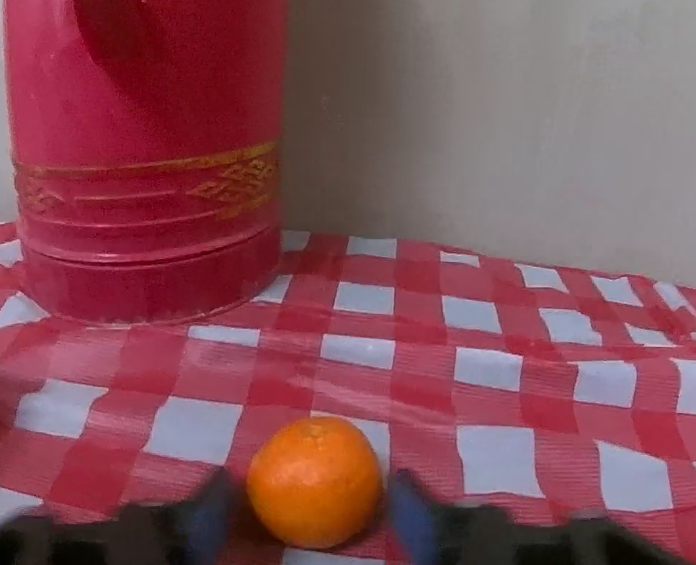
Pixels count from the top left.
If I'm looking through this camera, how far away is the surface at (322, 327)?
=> About 25.5 cm from the camera.
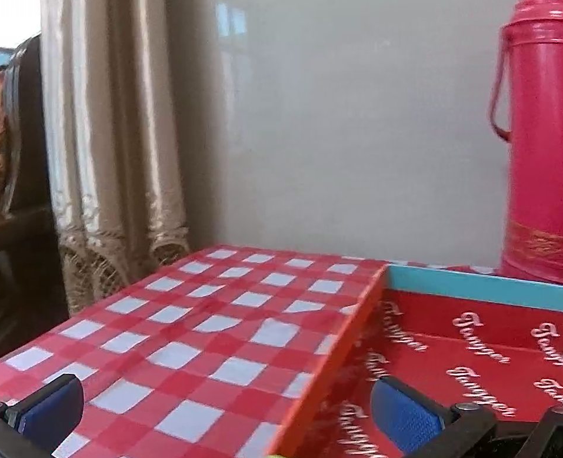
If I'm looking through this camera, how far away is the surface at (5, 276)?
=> About 64.1 cm from the camera.
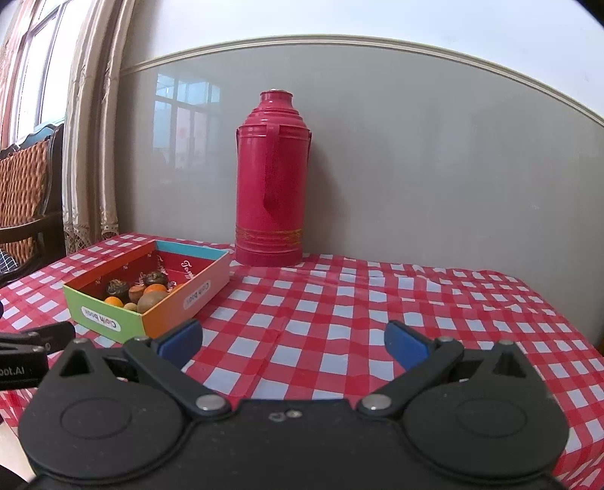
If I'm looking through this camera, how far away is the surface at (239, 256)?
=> About 59.7 cm from the camera.
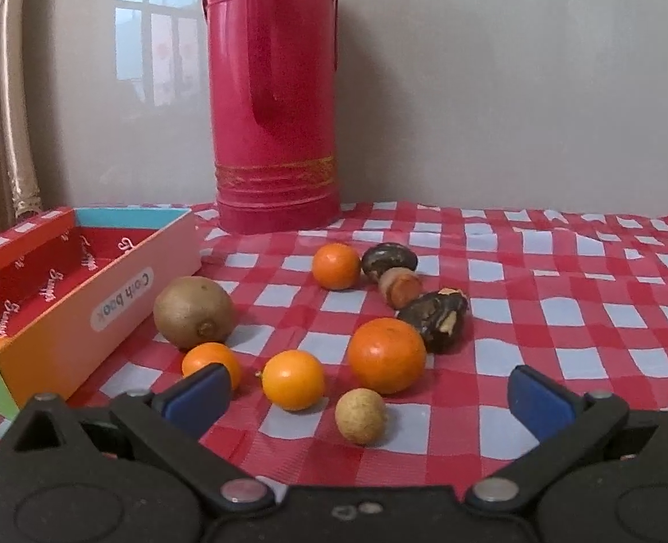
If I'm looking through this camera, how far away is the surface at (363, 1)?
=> About 48.4 cm from the camera.
